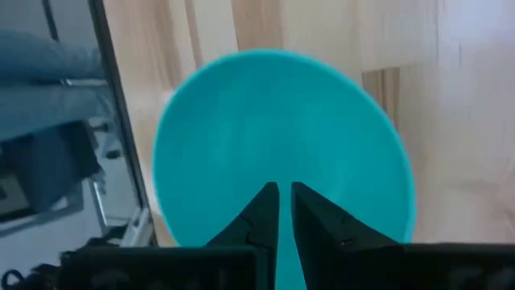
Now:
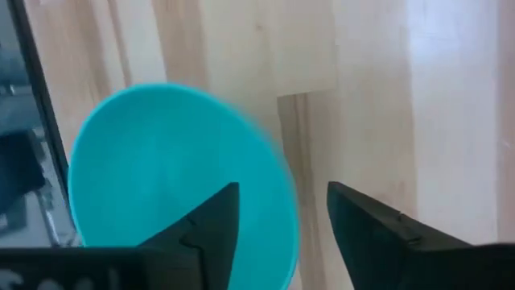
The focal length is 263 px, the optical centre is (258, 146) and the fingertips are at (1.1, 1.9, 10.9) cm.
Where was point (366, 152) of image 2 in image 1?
[467, 135]
